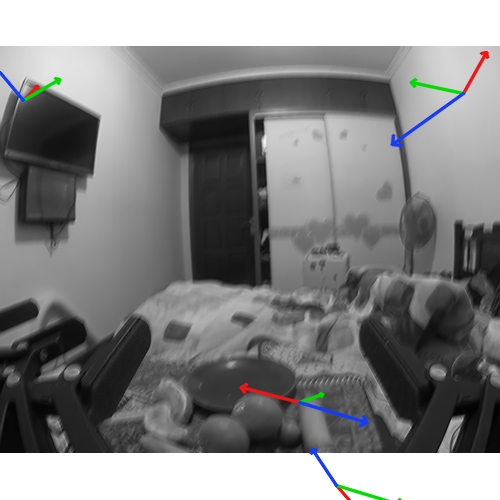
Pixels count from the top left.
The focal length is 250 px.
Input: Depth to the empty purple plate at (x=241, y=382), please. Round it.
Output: About 0.4 metres
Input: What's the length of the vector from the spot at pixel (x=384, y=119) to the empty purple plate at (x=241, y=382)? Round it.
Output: About 2.6 metres
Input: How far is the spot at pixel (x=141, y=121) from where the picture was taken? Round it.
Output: About 2.0 metres
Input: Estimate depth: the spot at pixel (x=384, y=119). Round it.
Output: About 2.0 metres
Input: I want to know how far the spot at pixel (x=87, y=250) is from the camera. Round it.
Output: About 1.4 metres
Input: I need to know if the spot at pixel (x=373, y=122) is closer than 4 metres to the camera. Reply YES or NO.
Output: YES
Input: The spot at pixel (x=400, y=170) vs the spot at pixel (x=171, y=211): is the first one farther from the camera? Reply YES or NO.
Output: NO
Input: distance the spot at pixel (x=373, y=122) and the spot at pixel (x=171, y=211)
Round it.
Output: About 2.4 metres
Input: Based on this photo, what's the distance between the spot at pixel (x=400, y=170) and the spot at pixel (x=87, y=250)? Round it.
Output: About 2.7 metres
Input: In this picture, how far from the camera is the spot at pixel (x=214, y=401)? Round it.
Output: About 0.3 metres
